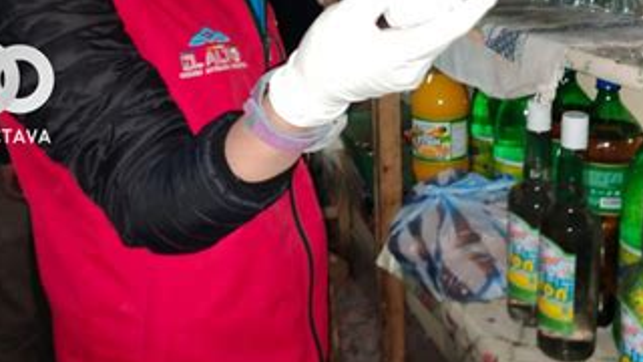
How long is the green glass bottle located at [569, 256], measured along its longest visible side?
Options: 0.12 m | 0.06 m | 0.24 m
0.24 m

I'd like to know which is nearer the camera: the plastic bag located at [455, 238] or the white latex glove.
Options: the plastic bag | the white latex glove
the white latex glove

